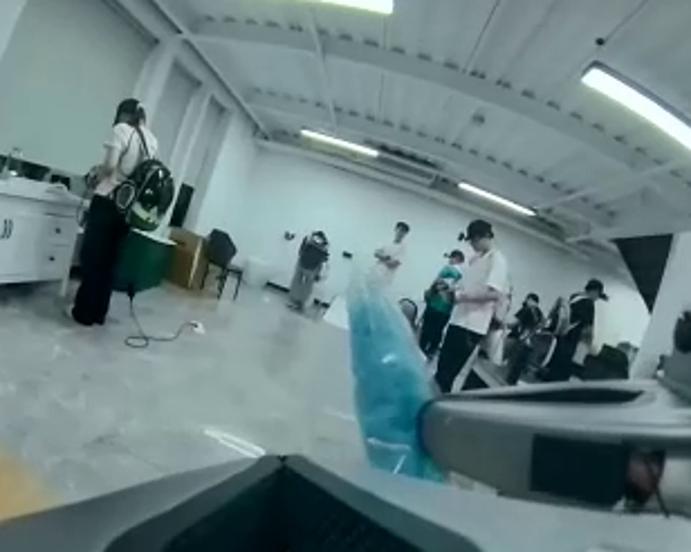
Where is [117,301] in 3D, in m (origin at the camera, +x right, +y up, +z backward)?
(-1.875, -0.207, -2.405)

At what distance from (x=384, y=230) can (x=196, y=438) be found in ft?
13.250

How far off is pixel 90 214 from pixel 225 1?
7.462 feet

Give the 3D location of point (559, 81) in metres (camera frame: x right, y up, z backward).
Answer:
(1.707, 1.486, -2.328)

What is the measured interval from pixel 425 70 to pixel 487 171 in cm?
204.7

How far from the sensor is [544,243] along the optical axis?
16.583ft

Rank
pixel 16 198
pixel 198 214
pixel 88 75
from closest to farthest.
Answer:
pixel 16 198, pixel 88 75, pixel 198 214

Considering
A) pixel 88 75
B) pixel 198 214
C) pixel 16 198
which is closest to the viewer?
pixel 16 198

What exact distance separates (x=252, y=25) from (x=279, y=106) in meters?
1.610

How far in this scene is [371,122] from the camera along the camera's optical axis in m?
4.360

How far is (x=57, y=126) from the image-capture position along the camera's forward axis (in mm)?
1991

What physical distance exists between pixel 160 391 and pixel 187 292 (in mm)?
2189

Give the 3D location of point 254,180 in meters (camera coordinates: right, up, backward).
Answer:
(-1.319, 1.443, -4.847)

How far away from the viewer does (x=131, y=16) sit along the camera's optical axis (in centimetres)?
224.6

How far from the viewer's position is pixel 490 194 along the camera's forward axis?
4653 mm

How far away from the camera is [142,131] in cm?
178.8

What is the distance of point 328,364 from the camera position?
2183mm

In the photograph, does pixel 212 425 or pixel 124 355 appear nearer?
pixel 212 425

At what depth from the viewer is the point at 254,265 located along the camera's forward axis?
4868mm

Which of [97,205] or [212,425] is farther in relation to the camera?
[97,205]

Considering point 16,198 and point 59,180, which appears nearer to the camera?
point 16,198

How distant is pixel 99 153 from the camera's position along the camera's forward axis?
8.423 ft

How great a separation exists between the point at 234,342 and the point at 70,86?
255.5 centimetres
